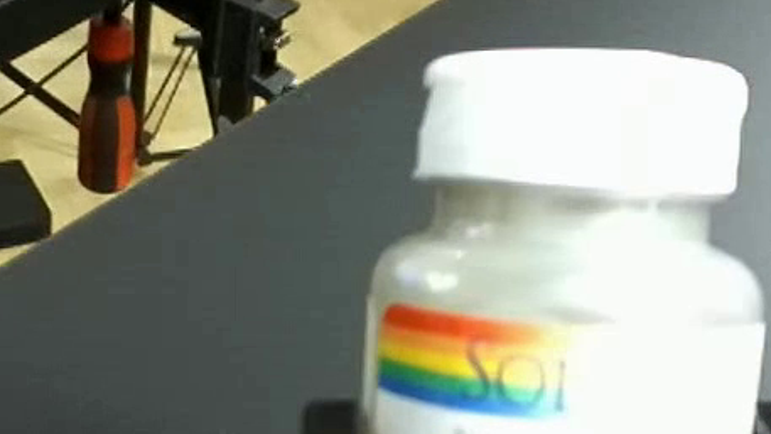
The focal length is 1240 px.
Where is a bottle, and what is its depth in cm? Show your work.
Position in the image: (567, 328)
Edges: (365, 387), (752, 414)
Span in pixels = √((752 − 365)² + (414 − 387)²) = 388 px
True span ≈ 4.7 cm
Depth = focal length × true span / span in pixels = 1240 × 4.7 / 388 = 15.0 cm
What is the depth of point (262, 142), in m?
0.361
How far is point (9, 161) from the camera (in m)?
1.449
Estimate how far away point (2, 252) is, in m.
1.355
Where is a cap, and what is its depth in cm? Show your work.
Position in the image: (552, 117)
Edges: (426, 106), (740, 130)
Span in pixels = √((740 − 426)² + (130 − 106)²) = 315 px
True span ≈ 3.8 cm
Depth = focal length × true span / span in pixels = 1240 × 3.8 / 315 = 15.0 cm
